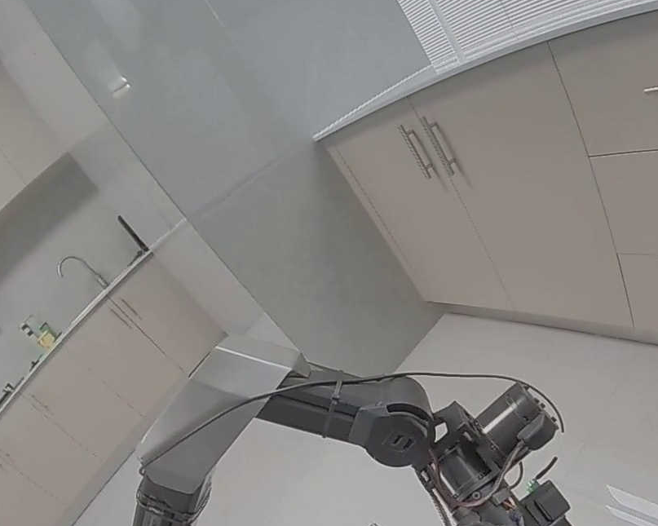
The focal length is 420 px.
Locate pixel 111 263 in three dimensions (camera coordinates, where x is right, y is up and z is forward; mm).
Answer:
(-1413, 45, 2719)

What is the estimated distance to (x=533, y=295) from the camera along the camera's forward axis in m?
1.05

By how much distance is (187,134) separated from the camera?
114.9cm

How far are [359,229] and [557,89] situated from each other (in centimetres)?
81.3

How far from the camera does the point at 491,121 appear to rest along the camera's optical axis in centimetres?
82.7

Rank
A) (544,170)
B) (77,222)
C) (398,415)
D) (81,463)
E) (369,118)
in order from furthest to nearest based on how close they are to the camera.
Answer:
1. (77,222)
2. (81,463)
3. (369,118)
4. (544,170)
5. (398,415)

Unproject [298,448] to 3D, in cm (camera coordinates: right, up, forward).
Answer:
(-13.1, -65.8, 144.4)

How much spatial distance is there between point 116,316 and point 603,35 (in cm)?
259.3

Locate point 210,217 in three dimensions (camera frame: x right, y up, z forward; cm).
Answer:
(-32.0, 12.9, 118.1)

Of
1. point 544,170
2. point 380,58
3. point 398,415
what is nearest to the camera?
point 398,415

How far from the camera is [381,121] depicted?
3.531 feet

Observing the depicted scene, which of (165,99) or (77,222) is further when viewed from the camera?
(77,222)

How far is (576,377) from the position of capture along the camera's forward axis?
94.8 centimetres

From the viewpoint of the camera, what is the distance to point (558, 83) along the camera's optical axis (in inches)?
26.01

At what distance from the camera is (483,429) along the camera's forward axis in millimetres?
314

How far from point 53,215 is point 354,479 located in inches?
99.50

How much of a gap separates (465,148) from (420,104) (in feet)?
0.46

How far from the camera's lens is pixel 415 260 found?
1.40 m

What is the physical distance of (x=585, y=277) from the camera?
2.864ft

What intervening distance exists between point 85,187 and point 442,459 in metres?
2.98

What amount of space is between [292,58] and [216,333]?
1854 mm

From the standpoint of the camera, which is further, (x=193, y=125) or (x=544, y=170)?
(x=193, y=125)

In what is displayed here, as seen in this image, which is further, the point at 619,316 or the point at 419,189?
the point at 419,189
